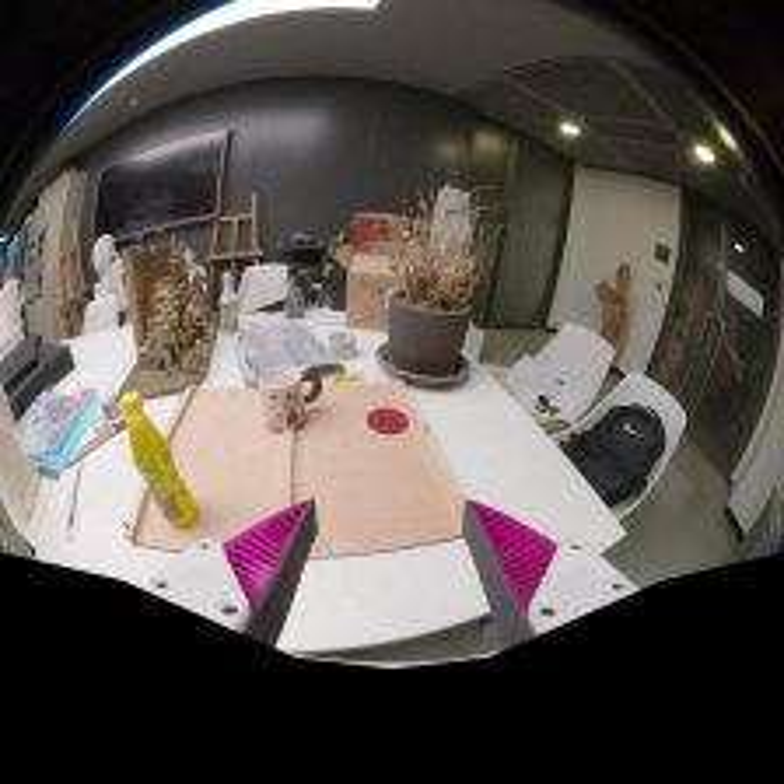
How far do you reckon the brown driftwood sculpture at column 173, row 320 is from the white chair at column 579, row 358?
~170.1 centimeters.
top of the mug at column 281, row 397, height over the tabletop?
~10.8 centimeters.
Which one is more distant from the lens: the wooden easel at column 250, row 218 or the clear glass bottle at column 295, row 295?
The wooden easel.
